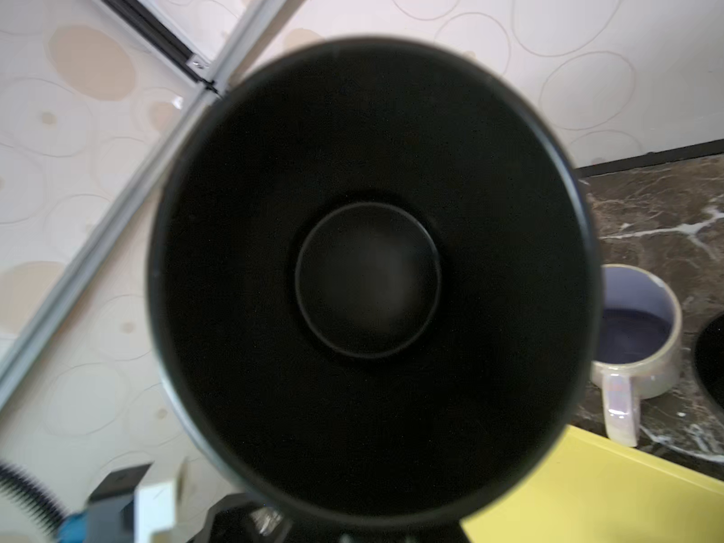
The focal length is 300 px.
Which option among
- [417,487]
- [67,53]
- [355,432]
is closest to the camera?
[417,487]

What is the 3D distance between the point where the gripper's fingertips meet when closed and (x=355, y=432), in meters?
0.012

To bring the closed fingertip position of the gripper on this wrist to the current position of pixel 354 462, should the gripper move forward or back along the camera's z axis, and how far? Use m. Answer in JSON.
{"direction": "back", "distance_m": 0.020}

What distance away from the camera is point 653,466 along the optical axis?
263 mm

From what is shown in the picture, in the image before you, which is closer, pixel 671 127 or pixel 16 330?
pixel 671 127

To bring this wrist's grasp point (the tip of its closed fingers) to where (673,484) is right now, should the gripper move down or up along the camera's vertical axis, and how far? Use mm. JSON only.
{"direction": "down", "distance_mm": 123}

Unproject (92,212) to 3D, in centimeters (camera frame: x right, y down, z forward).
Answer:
(-42.7, -8.8, 50.1)

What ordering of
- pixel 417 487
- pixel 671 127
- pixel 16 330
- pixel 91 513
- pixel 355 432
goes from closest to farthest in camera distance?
pixel 417 487 → pixel 355 432 → pixel 91 513 → pixel 671 127 → pixel 16 330

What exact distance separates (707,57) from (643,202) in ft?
0.479

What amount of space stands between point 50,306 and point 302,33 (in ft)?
1.715

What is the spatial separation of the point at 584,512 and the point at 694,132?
0.441m

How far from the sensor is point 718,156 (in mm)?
333

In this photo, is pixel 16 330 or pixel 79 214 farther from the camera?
pixel 79 214

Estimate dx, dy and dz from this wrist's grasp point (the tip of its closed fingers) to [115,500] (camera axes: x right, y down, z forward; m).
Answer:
(-0.140, 0.070, 0.081)

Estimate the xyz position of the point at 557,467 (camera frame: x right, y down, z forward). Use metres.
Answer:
(0.206, 0.193, 0.312)

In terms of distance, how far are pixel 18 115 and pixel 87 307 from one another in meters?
0.271

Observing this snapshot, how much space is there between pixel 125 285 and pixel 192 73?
1.239ft

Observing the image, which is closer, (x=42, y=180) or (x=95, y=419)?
(x=42, y=180)

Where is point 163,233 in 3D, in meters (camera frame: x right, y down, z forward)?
(-0.035, -0.006, 0.056)

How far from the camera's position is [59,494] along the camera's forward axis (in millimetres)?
481

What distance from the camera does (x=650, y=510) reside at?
256mm

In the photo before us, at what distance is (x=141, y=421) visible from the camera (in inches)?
21.46

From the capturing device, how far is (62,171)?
0.480 metres

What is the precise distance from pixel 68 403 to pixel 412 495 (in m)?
0.641

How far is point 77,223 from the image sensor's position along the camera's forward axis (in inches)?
19.30

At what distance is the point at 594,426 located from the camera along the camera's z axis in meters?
0.308

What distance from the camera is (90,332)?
50.3cm
